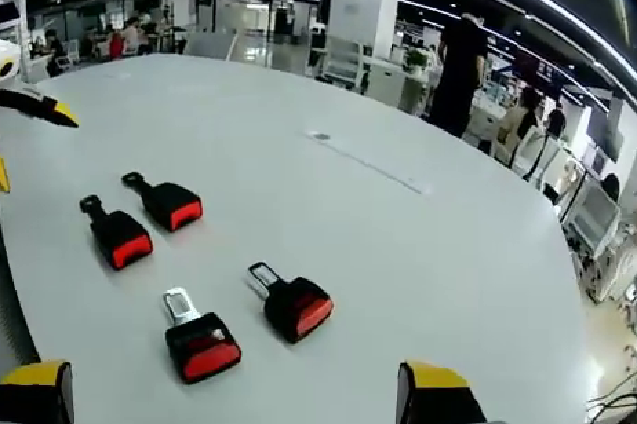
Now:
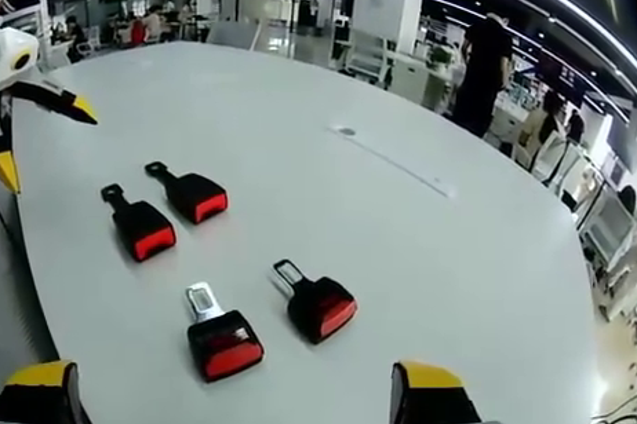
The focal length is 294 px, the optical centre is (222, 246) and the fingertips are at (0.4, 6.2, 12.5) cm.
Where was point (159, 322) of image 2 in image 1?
[138, 327]
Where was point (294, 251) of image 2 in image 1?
[269, 252]
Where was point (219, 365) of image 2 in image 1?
[197, 366]
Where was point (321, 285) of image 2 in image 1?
[297, 285]
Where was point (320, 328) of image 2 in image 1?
[297, 327]
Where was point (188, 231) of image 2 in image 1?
[164, 239]
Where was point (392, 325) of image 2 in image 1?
[370, 322]
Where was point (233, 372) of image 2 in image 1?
[212, 373]
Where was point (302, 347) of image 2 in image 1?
[280, 346]
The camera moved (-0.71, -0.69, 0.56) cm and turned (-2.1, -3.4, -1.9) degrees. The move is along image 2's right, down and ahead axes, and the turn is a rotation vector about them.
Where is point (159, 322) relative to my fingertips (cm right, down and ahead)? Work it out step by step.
Same point in image 1: (138, 327)
Lens distortion: too large to triangulate
Depth by eye ~ 26.1 cm
Right of the camera ~ -5.9 cm
Down from the camera ~ 7.0 cm
From the fingertips = (right, down, depth) - fingertips = (-5.9, 7.0, 26.1) - (0.4, 6.2, 12.5) = (-6.3, 0.8, 13.6) cm
Between the fingers? no
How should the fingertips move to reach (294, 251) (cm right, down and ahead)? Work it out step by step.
Same point in image 1: (269, 252)
Lens distortion: small
With the camera's turn undone = (269, 252) rotated by (2.1, 3.4, 1.9) degrees = (287, 243)
Disparity in y = 243 - 251 = -8 px, too small to triangulate
Depth by eye ~ 33.2 cm
Right of the camera ~ 8.3 cm
Down from the camera ~ 0.5 cm
From the fingertips = (right, down, depth) - fingertips = (8.3, 0.5, 33.2) - (0.4, 6.2, 12.5) = (7.9, -5.7, 20.7) cm
Between the fingers? no
